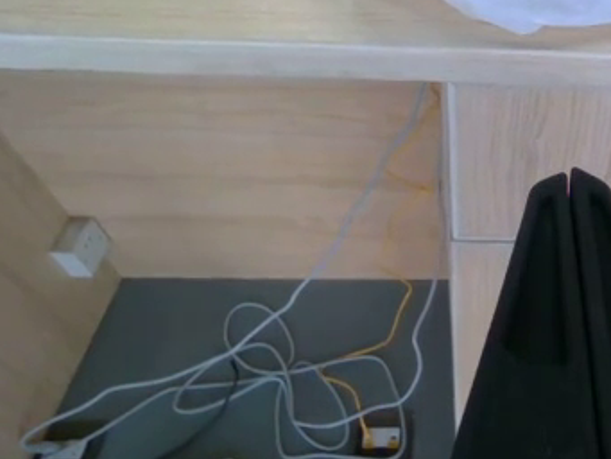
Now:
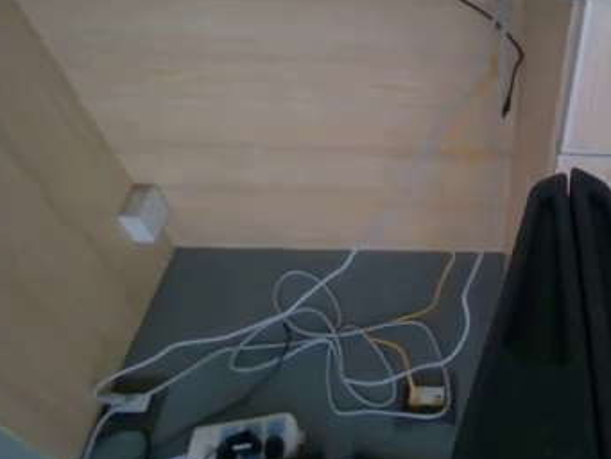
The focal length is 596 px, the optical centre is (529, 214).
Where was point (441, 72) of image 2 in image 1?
[385, 101]
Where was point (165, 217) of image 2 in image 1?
[105, 249]
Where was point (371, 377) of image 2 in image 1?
[323, 419]
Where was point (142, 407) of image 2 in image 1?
[76, 455]
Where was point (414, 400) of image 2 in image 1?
[368, 443]
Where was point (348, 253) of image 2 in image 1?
[300, 283]
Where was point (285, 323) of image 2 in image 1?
[234, 360]
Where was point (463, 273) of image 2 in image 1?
[417, 307]
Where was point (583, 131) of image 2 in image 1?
[470, 218]
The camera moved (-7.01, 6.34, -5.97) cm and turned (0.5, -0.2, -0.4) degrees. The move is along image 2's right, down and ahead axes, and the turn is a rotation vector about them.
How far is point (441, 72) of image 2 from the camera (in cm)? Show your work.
Same point in image 1: (385, 101)
Lens distortion: small
Corrected for the turn = (385, 101) rotated by (-0.5, 0.2, 0.4) degrees = (388, 105)
Disparity in x = 388 − 441 = -53 px
Pixels from centre = 388 − 529 = -141 px
Depth = (focal length × move right − pixels from centre × move ahead) / disparity = (596 × (-7.01) − (-141) × (-5.97)) / (-53) = (-4177.96 − 841.77) / (-53) = -5019.73 / (-53) = 94.7 cm
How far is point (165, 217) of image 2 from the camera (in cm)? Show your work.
Same point in image 1: (105, 249)
Lens distortion: small
Corrected for the turn = (105, 249) rotated by (-0.5, 0.2, 0.4) degrees = (108, 251)
Disparity in x = 108 − 165 = -57 px
Pixels from centre = 108 − 529 = -421 px
Depth = (focal length × move right − pixels from centre × move ahead) / disparity = (596 × (-7.01) − (-421) × (-5.97)) / (-57) = (-4177.96 − 2513.37) / (-57) = -6691.33 / (-57) = 117.4 cm
